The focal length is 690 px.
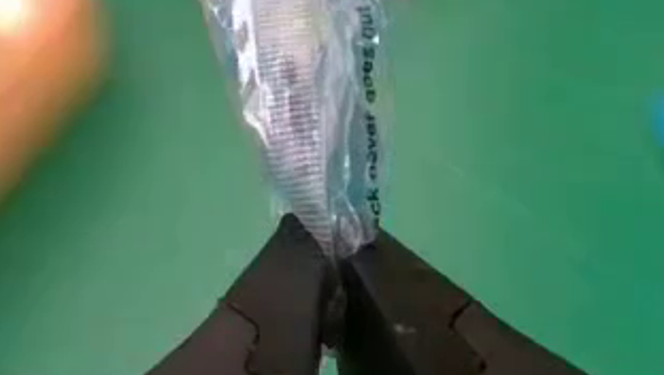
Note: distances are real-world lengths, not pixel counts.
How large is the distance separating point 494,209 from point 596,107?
5.8 cm

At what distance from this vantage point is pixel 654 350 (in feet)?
0.74

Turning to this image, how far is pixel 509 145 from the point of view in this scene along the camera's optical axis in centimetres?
25.2

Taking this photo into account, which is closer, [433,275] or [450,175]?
[433,275]

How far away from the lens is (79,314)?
0.22 meters

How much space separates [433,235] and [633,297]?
62mm

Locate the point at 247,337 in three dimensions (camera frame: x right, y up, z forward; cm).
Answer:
(-0.8, -1.4, 6.7)

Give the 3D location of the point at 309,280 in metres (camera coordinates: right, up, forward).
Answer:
(-0.003, -0.011, 0.081)

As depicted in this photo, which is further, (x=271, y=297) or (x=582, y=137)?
(x=582, y=137)

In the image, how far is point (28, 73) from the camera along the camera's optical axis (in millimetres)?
222

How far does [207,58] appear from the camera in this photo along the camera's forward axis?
261mm

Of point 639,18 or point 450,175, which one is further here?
point 639,18

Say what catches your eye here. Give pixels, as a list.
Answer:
- clear-wrapped candy (316, 58)

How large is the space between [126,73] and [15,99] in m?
0.05

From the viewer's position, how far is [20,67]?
0.21m

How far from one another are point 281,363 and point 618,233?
0.663 ft

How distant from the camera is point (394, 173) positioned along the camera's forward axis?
245 mm

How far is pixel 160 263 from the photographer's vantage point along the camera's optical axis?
8.87 inches
